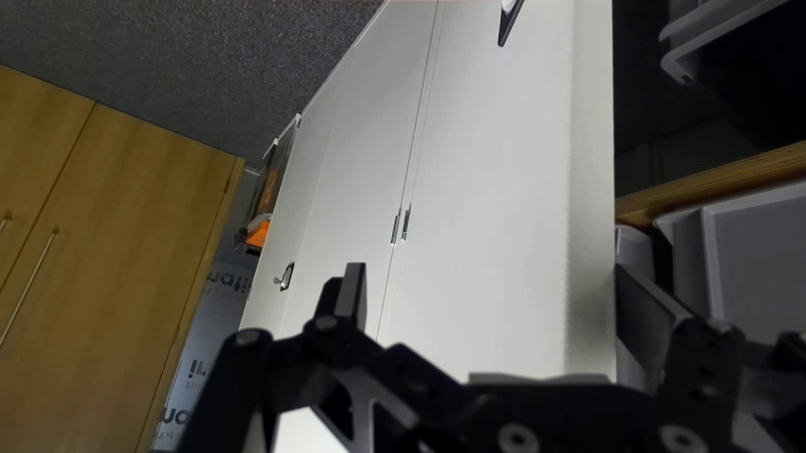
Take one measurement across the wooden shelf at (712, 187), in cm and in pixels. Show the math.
True span ≈ 3.0 cm
Edges: (707, 169), (716, 200)
Span in the image = √((716 − 707)² + (200 − 169)²) = 32 px
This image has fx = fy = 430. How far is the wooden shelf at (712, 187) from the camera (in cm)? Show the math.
Depth = focal length × true span ÷ span in the image = 430 × 3.0 ÷ 32 = 40.3 cm
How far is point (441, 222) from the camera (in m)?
0.711
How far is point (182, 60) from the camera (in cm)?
209.5
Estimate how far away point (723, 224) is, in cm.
38.2
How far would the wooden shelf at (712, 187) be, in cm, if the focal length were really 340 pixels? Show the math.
Depth = focal length × true span ÷ span in the image = 340 × 3.0 ÷ 32 = 31.9 cm
